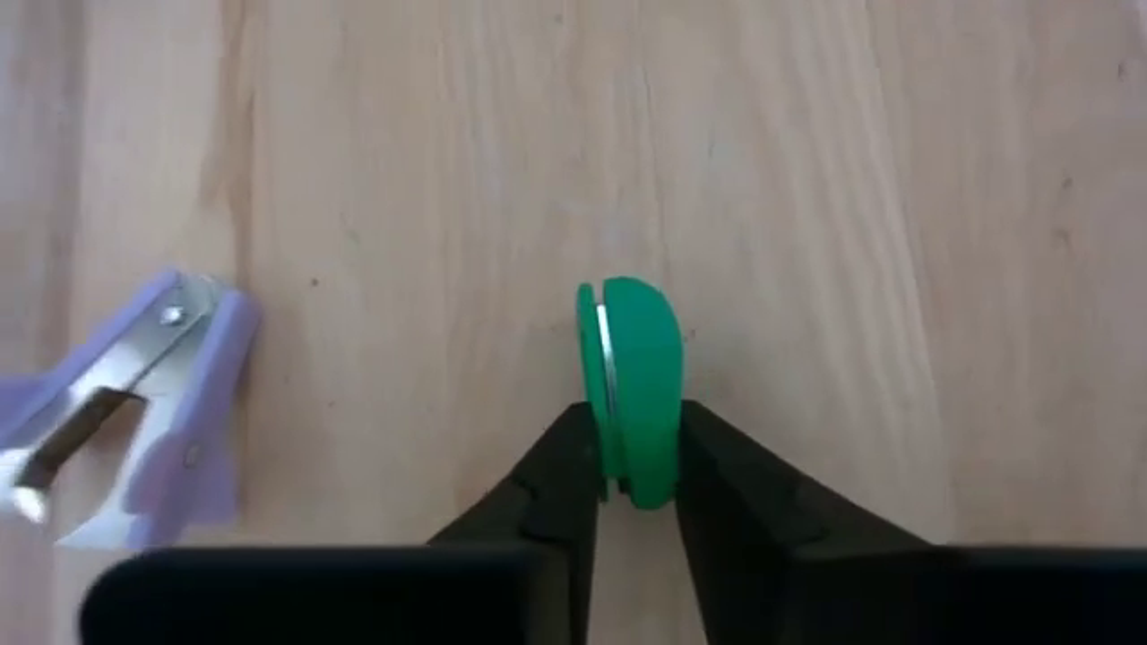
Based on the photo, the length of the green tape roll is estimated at 3.8 cm.
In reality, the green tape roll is 1.6 cm wide.
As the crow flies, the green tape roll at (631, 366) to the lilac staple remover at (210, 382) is 8.6 cm.
